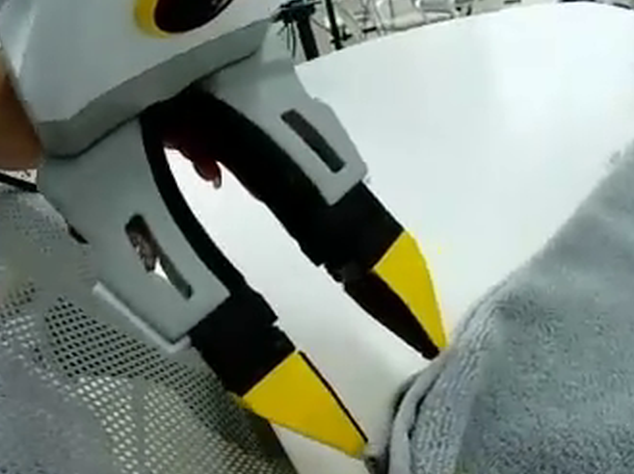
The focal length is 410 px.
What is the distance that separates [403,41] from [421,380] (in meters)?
0.671

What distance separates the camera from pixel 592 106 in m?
0.304

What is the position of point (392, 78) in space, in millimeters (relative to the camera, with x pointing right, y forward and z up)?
(86, 481, 203)

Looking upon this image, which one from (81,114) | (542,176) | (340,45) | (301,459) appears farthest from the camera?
(340,45)

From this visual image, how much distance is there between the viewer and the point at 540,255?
16.4 cm

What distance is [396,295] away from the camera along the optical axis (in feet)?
0.431

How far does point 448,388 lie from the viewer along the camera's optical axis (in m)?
0.121

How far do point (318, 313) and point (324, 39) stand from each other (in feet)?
7.151

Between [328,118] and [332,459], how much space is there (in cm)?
12.7

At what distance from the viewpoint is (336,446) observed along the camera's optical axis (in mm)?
110

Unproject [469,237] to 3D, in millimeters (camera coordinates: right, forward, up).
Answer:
(83, 214, 1)

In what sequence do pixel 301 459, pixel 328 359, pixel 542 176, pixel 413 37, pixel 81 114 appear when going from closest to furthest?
pixel 81 114 → pixel 301 459 → pixel 328 359 → pixel 542 176 → pixel 413 37

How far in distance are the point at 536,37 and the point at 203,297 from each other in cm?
66.7

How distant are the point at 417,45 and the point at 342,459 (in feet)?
2.100

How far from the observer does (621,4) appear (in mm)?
1980

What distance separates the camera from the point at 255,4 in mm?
95

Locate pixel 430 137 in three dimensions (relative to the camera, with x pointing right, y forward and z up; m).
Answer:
(0.090, 0.320, 0.084)

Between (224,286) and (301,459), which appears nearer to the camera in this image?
(224,286)

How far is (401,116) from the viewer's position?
0.372 meters

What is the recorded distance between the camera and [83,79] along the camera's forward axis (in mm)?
76

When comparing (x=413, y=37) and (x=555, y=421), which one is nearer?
(x=555, y=421)

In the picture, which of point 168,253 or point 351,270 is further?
point 351,270

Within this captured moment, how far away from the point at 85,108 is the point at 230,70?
53 millimetres
